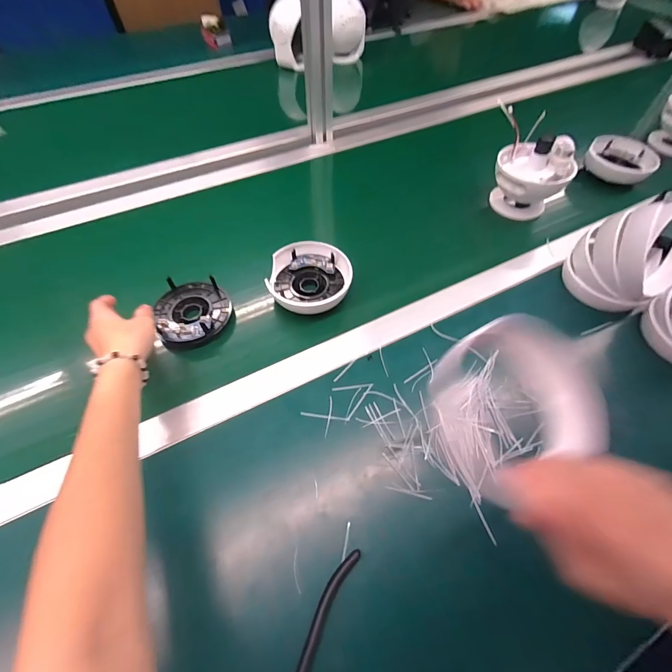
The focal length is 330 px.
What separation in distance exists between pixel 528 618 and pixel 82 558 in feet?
1.11

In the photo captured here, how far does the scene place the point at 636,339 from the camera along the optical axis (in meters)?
0.45

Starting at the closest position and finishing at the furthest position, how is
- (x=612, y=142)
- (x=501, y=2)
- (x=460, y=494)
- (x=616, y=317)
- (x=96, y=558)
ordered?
1. (x=96, y=558)
2. (x=460, y=494)
3. (x=616, y=317)
4. (x=612, y=142)
5. (x=501, y=2)

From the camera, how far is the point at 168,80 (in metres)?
0.99

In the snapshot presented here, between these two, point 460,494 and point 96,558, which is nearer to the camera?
point 96,558

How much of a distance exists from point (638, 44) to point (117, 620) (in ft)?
5.61

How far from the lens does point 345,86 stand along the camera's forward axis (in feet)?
3.32

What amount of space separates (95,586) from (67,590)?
0.01 metres

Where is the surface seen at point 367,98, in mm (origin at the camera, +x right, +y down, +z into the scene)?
(129, -964, 1340)

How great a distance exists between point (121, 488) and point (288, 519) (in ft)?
0.50

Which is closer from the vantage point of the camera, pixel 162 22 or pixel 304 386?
pixel 304 386

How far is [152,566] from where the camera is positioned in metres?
0.31

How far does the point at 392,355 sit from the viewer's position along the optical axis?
0.42 meters

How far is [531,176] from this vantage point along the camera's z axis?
52.0cm

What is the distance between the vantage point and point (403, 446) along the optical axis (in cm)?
35.9

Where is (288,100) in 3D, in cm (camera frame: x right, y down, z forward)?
(-13.8, -69.0, 96.9)

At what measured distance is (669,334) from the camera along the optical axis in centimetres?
40.8

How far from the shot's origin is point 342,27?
2.828 ft

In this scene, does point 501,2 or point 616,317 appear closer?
point 616,317

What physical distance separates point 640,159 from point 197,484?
906 millimetres

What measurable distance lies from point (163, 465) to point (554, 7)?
6.821 ft

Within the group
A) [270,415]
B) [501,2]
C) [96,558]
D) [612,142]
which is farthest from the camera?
[501,2]

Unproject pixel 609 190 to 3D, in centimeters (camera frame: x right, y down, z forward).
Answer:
(53.9, -28.6, 65.3)
